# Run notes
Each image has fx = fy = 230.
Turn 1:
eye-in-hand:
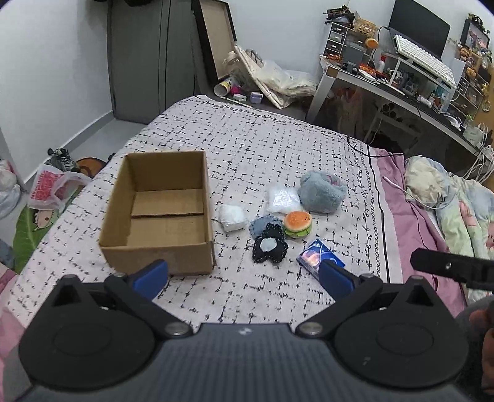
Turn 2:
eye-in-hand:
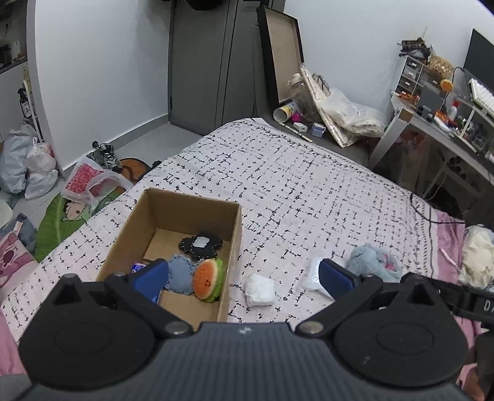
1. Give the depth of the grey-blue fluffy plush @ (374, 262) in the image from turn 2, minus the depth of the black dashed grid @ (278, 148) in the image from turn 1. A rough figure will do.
-0.31 metres
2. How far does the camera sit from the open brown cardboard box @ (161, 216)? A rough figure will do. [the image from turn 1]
0.40 metres
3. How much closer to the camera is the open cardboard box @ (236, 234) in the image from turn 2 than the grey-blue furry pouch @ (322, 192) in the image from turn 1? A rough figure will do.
0.11 metres
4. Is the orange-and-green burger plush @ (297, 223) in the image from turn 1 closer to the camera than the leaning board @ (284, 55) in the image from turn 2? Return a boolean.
true
